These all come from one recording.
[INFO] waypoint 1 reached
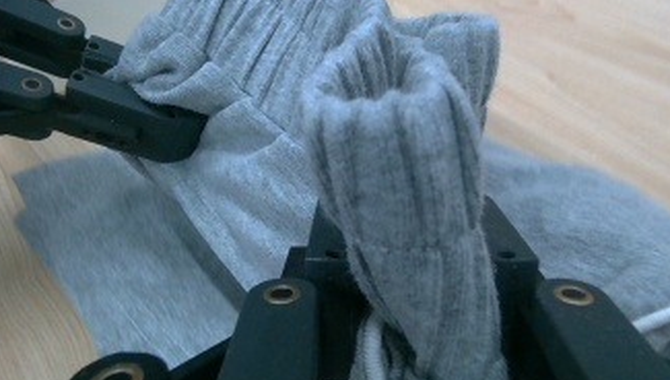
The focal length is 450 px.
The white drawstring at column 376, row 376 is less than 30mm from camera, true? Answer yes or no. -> no
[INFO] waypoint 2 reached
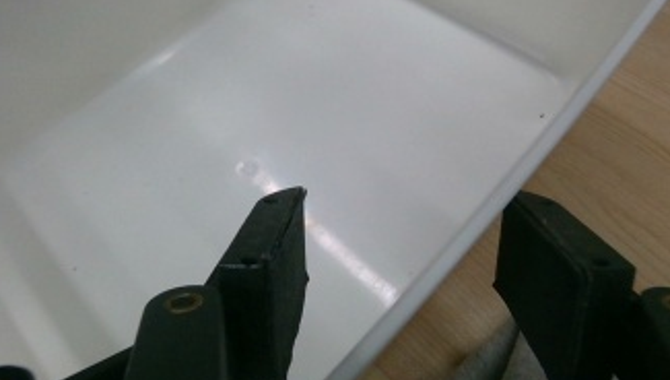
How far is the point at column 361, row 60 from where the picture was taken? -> 219mm
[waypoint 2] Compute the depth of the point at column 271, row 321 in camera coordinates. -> 74mm
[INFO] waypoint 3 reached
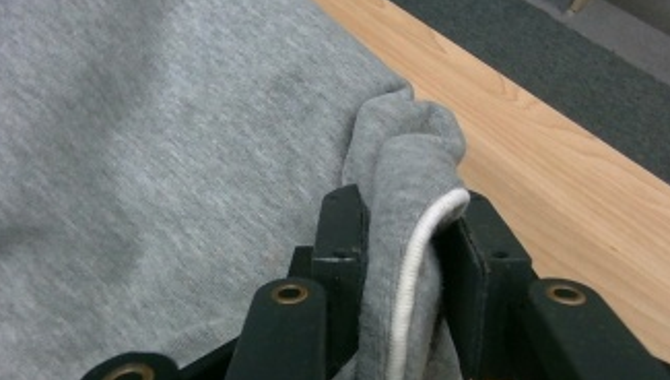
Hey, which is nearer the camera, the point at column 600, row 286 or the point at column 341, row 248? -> the point at column 341, row 248
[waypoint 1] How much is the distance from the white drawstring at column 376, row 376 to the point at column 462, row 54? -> 61mm
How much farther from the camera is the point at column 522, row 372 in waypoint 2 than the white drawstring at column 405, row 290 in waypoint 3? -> 49mm
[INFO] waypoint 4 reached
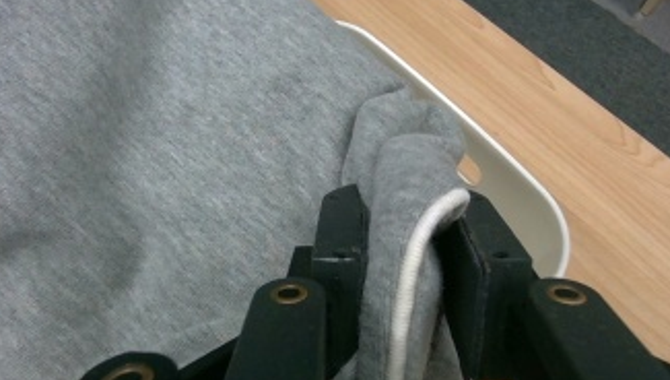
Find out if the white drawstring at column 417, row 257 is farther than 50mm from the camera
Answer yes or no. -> yes
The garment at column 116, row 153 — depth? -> 114mm
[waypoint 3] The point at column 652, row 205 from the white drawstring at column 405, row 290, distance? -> 349mm
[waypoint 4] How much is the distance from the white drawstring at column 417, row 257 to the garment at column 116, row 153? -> 81mm
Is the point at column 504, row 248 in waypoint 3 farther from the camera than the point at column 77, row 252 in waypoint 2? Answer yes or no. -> no
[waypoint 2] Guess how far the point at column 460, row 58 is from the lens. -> 212mm
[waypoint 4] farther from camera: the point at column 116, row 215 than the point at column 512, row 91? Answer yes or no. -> no
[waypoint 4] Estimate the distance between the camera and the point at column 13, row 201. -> 108mm
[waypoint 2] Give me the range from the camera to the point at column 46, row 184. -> 202mm
